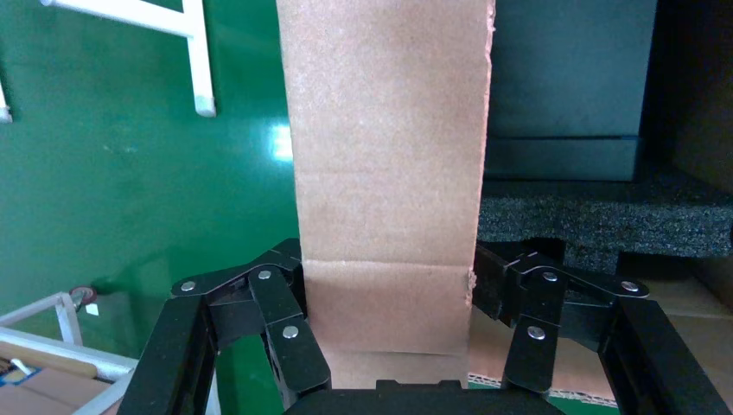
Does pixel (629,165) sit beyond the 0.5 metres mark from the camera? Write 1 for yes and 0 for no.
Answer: 0
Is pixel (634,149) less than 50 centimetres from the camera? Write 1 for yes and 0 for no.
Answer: 1
